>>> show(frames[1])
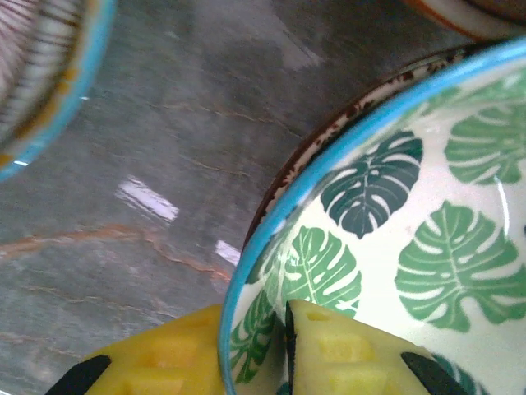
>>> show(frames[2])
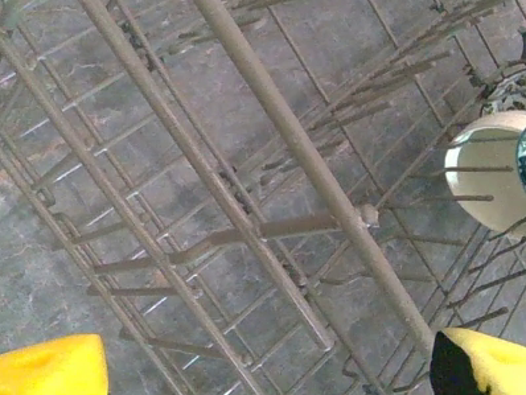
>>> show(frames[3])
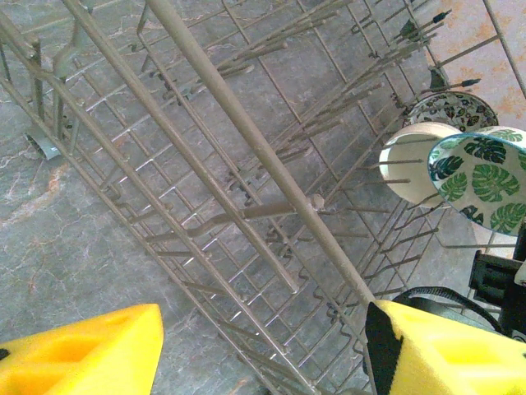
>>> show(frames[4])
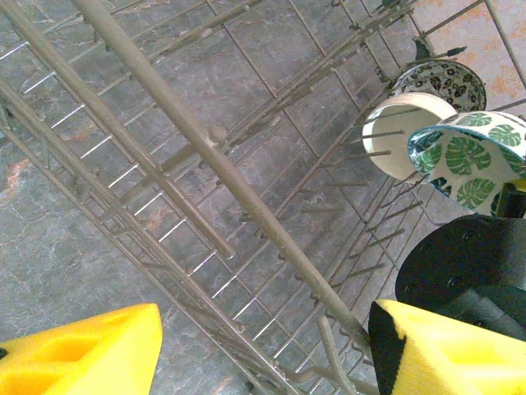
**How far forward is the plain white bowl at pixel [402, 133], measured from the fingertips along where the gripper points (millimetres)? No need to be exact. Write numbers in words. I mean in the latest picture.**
three hundred sixteen millimetres

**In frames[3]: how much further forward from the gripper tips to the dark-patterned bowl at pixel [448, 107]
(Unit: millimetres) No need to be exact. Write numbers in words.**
three hundred seventy-three millimetres

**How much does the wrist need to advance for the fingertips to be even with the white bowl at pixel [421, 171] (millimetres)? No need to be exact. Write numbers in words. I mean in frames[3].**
three hundred sixteen millimetres

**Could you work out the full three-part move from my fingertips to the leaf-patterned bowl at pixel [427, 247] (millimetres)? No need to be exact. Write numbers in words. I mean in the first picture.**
right fifty-three millimetres, then up twelve millimetres, then forward nineteen millimetres

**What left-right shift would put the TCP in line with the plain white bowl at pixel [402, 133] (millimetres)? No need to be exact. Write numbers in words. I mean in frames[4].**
right one hundred sixty-seven millimetres

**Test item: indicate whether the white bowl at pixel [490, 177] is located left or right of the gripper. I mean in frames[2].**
right

